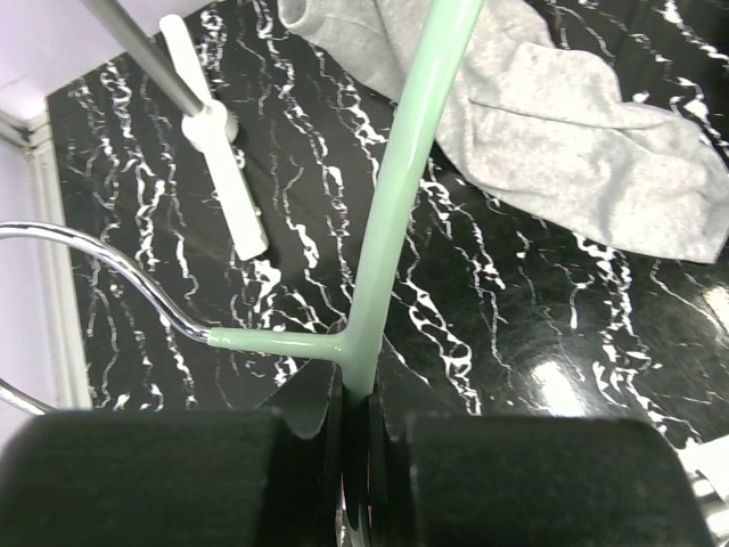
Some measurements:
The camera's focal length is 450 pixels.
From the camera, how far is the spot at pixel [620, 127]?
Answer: About 37.6 centimetres.
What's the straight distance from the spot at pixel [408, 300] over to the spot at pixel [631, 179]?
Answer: About 21.6 centimetres.
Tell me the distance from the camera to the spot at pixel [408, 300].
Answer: About 42.4 centimetres.
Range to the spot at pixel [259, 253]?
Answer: About 45.2 centimetres.
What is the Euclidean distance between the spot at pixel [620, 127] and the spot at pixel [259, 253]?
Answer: About 35.1 centimetres.
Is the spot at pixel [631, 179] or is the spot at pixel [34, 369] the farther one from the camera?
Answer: The spot at pixel [34, 369].
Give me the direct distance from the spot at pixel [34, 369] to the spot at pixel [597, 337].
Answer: About 61.8 centimetres.
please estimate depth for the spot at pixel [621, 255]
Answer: About 38.7 centimetres.
